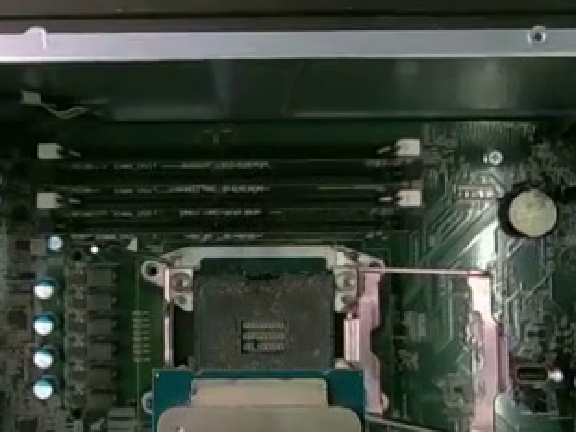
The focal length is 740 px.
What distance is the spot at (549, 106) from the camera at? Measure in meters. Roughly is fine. 0.30 m or so.
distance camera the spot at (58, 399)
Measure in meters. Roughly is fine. I'd say 0.31 m.
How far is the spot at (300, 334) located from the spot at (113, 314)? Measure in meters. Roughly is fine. That's roughly 0.08 m.
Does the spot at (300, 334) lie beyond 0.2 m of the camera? Yes.
